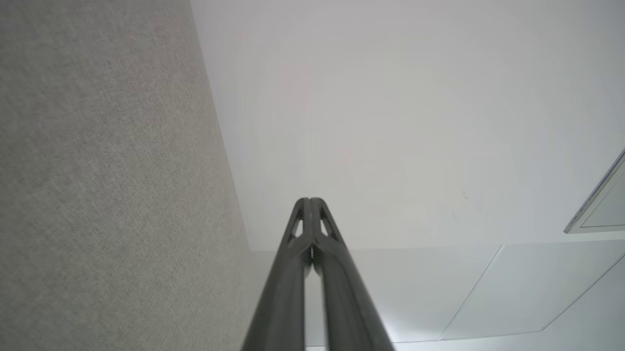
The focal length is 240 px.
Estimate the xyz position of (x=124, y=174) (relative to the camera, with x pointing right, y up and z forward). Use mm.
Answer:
(-143, -6, 182)

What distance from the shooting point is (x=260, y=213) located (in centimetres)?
74.7

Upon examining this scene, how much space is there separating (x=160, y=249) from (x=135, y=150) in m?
0.094

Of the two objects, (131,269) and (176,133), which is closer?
(131,269)

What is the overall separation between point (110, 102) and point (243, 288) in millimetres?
433

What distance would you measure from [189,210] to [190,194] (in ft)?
0.061

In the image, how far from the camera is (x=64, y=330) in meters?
0.136

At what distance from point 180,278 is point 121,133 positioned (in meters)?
0.161

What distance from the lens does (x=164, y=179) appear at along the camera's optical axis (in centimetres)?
23.1

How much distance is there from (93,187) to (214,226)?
0.201 meters

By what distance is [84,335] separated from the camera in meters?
0.148

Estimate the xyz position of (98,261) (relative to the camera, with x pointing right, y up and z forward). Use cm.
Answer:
(-14.4, -6.4, 15.8)

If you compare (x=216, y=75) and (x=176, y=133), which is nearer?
(x=176, y=133)

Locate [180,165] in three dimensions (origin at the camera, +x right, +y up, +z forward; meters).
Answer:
(-0.141, 0.002, 0.260)

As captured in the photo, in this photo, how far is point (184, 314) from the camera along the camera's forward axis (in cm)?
25.8

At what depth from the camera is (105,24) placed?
169 millimetres

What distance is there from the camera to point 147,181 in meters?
0.207

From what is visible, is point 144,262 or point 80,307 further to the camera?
point 144,262

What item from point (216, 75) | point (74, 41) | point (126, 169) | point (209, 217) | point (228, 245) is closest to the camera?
point (74, 41)

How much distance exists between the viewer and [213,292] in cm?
33.1

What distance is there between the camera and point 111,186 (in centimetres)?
17.0

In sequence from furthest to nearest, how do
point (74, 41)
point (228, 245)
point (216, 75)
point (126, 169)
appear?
1. point (216, 75)
2. point (228, 245)
3. point (126, 169)
4. point (74, 41)
